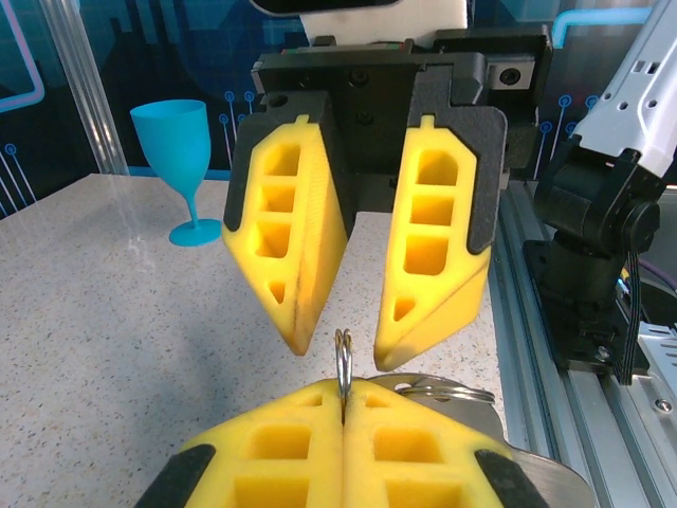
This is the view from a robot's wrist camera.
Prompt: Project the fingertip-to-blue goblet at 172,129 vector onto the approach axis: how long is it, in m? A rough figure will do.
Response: Approximately 0.39 meters

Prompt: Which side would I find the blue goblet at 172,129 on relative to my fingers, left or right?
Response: Left

